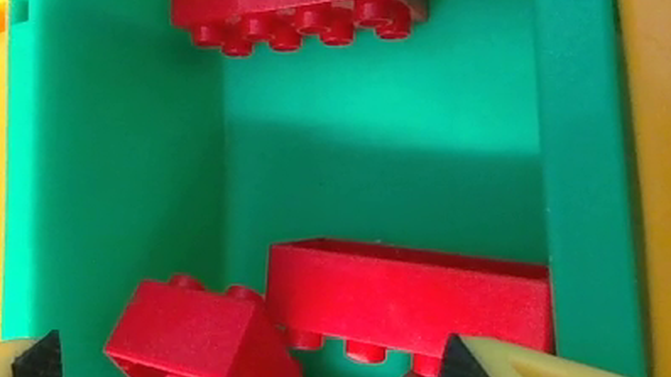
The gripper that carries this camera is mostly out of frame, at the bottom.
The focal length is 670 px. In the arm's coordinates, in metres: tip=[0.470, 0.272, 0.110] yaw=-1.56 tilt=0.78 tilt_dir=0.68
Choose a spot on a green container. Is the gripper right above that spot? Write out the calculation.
Green container: at (164, 156)
Going straight down, the gripper lands at: (394, 314)
Offset right in the picture ≈ -0.063 m
Offset up in the picture ≈ 0.038 m
Picture right, in the arm's axes = (cos(yaw), sin(yaw)) = (cos(-1.56), sin(-1.56)) = (0.011, -1.000)
Picture up, in the arm's axes = (-sin(yaw), cos(yaw)) = (1.000, 0.011)
Move = offset right × picture right + offset up × picture up = -0.063 × (0.011, -1.000) + 0.038 × (1.000, 0.011) = (0.037, 0.063) m
Target = tip + move = (0.470, 0.272) + (0.037, 0.063) = (0.507, 0.335) m
Distance to move = √(0.037² + 0.063²) = 0.073 m
Lined up (within 0.02 m)? 0.073 ≥ 0.02, so no
